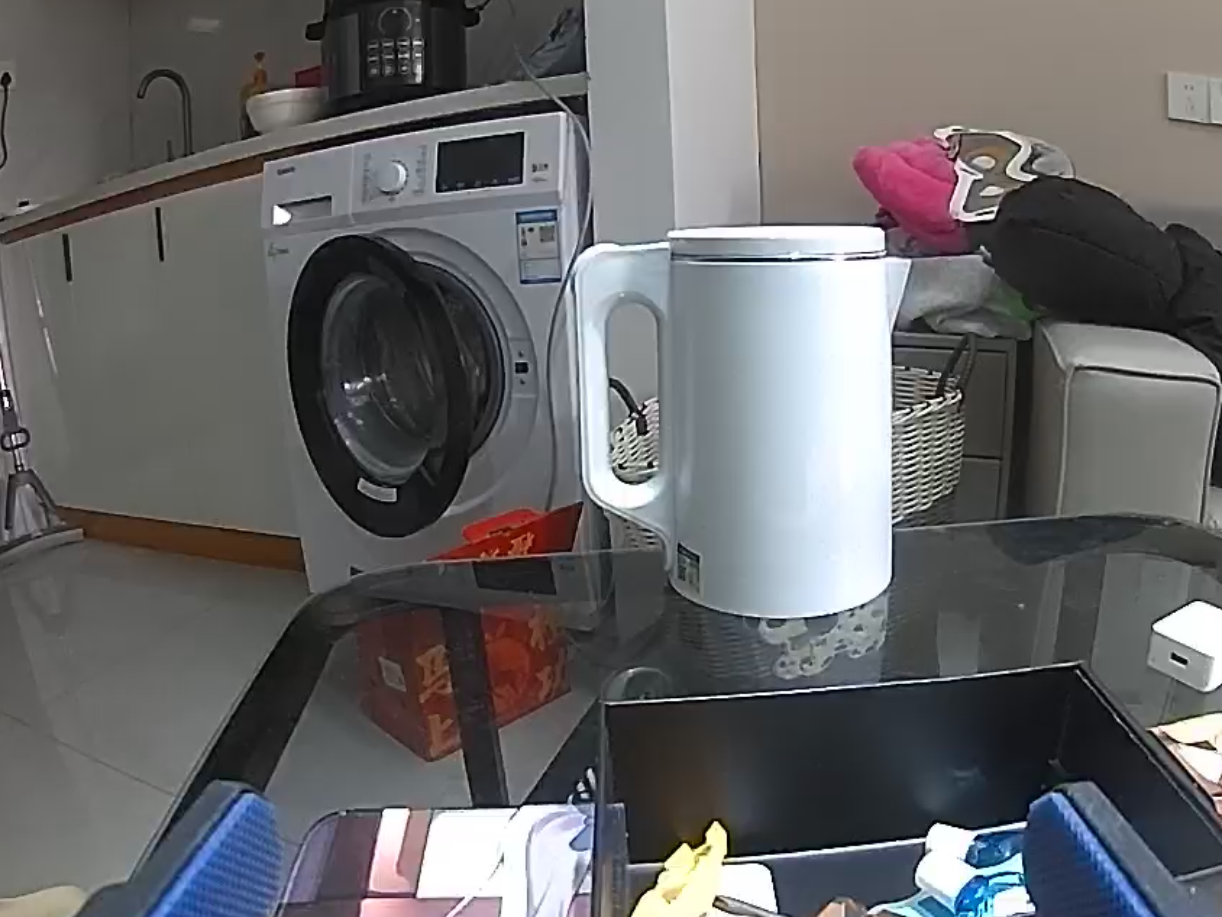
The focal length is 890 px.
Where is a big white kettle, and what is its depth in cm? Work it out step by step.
Position in the image: (768, 499)
Edges: (734, 228), (734, 613)
Apparent size = 613 - 228 = 385 px
Actual size ≈ 22.3 cm
Depth = focal length × actual size / apparent size = 890 × 22.3 / 385 = 51.6 cm
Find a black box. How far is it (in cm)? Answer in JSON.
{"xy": [831, 785], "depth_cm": 30.3}
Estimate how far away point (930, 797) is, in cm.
30.7
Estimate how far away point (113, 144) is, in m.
2.115
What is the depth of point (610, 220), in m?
1.236
